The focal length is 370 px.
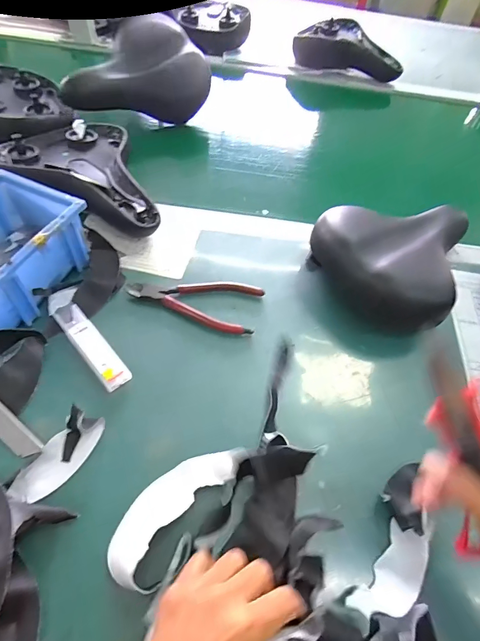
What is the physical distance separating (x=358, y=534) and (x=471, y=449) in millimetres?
129

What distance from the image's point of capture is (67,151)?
1.742 feet

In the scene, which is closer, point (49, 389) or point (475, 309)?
point (49, 389)

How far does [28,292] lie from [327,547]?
0.369 meters

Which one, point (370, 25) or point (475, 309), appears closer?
point (475, 309)

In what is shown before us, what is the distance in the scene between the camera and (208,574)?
0.255 m

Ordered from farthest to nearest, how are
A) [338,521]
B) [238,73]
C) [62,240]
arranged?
[238,73] → [62,240] → [338,521]

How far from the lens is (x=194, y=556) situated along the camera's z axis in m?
0.280

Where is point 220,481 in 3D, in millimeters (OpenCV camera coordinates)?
(-17, 138, 318)

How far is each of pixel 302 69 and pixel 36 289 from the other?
842 mm

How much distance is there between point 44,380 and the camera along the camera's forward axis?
364 mm

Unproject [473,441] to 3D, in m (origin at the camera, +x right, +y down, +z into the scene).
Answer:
(0.153, 0.079, 0.243)

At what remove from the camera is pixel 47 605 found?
26.8cm

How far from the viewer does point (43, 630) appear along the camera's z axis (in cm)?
26.0

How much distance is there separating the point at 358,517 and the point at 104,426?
24.0 centimetres

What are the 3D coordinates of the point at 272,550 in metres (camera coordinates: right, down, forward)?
(0.026, 0.180, 0.290)

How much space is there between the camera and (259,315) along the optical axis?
43.5cm

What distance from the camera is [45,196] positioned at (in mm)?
417

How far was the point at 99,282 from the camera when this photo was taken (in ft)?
1.423

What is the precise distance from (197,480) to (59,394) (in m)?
0.157

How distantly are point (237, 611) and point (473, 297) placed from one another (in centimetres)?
45.9

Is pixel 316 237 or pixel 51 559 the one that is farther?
pixel 316 237

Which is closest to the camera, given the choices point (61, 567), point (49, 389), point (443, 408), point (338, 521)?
point (443, 408)
